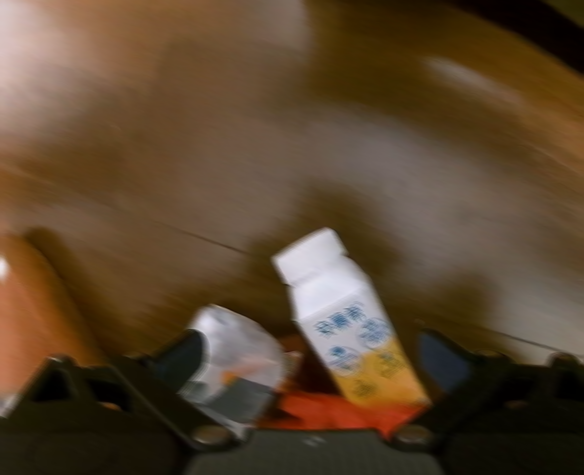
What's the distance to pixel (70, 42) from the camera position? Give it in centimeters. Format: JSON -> {"value_cm": 21.6}
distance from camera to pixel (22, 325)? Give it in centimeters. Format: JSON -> {"value_cm": 20.3}
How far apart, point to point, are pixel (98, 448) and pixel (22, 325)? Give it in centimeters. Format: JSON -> {"value_cm": 23.8}
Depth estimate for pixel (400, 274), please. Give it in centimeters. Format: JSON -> {"value_cm": 21.4}
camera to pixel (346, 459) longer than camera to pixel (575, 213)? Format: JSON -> {"value": false}
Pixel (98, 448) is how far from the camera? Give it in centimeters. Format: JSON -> {"value_cm": 4.9}
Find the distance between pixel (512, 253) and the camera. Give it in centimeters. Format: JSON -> {"value_cm": 20.4}
